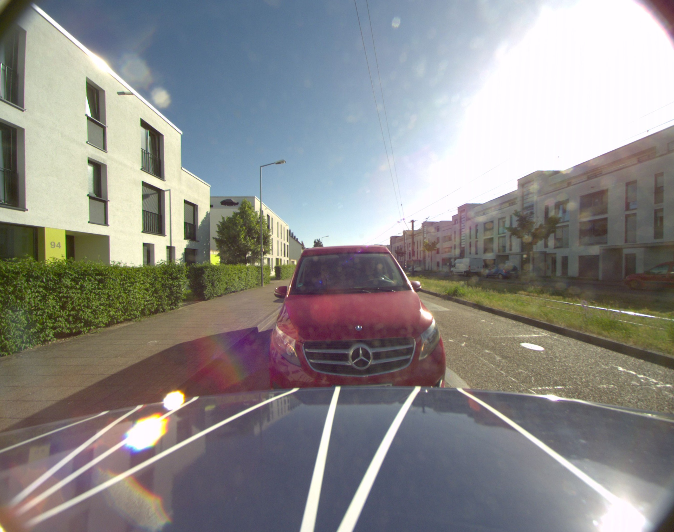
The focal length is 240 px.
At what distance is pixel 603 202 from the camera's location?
2370cm

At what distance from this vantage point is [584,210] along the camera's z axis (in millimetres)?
24224

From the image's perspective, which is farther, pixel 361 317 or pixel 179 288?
pixel 179 288

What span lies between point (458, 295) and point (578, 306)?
4.24 m

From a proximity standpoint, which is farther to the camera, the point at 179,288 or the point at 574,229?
the point at 574,229

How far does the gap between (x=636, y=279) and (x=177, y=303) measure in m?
23.8

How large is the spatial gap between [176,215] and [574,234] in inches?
1418

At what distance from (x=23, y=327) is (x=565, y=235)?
124 ft

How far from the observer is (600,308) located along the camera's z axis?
8.54 m

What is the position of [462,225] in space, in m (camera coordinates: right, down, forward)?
(25.01, -8.67, 47.67)

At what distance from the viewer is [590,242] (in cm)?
2362

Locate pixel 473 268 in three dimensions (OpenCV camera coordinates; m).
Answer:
(17.54, -0.02, 30.77)

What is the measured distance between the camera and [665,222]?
1821 cm

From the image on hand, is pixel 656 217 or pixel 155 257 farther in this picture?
pixel 656 217

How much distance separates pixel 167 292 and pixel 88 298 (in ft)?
7.65

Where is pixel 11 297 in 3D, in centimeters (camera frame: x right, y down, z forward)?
(-524, 45, 379)

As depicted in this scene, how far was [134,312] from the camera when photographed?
243 inches

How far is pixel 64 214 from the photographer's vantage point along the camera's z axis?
7.72m

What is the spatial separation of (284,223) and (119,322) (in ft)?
119

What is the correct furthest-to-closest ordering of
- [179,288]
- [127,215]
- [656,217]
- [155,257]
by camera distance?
[656,217] > [155,257] > [127,215] > [179,288]

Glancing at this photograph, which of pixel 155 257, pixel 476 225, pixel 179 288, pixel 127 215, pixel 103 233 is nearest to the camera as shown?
pixel 179 288

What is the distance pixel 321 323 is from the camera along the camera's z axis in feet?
8.04

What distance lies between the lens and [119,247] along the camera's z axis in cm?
966
